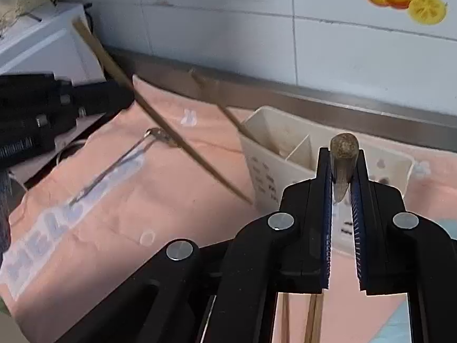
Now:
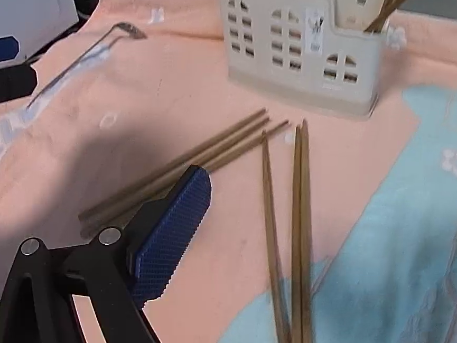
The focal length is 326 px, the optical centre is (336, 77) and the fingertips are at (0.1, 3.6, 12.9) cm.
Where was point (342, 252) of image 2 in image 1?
out of view
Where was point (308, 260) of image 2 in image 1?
out of view
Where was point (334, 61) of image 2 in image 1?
[350, 225]
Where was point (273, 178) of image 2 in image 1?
[290, 319]
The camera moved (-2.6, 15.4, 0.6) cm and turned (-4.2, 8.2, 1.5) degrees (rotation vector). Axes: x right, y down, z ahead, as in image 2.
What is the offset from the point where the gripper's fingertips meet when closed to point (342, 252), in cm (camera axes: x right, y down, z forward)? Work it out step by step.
In image 1: out of view, so can't triangulate
Depth by eye ≈ 23.2 cm
Right of the camera ≈ 0.5 cm
Down from the camera ≈ 13.9 cm
From the fingertips = (right, down, depth) - fingertips = (0.5, 13.9, 23.2) - (0.1, 3.6, 12.9) = (0.4, 10.3, 10.3) cm
Is that point where the fingertips would close? no
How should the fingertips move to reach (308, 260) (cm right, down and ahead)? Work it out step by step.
In image 1: out of view, so can't triangulate
Depth by eye ≈ 22.4 cm
Right of the camera ≈ -2.2 cm
Down from the camera ≈ 14.2 cm
From the fingertips = (right, down, depth) - fingertips = (-2.2, 14.2, 22.4) - (0.1, 3.6, 12.9) = (-2.3, 10.6, 9.5) cm
Is that point where the fingertips would close? no
